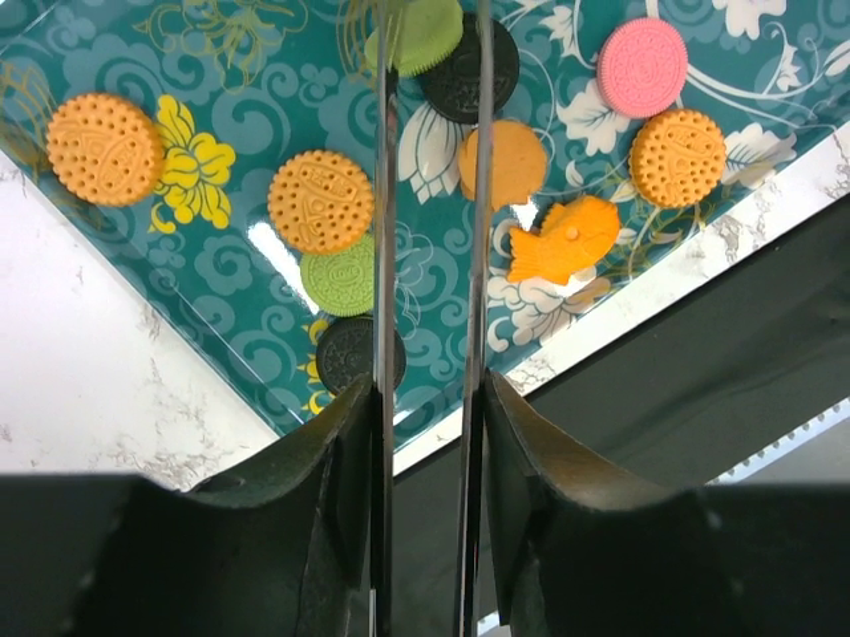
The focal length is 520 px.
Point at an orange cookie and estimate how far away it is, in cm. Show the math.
Pixel: (104, 145)
Edges: (47, 149), (162, 149)
Apparent size = 162 - 47 = 115 px
Real size ≈ 4.7 cm
Depth = focal length · real size / apparent size = 520 · 4.7 / 115 = 21.3 cm
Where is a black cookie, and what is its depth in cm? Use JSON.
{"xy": [449, 85], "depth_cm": 23.3}
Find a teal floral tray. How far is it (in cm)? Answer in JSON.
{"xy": [249, 82], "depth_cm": 23.6}
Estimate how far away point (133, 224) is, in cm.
24.7
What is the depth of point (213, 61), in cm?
23.2
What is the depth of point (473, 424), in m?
0.14
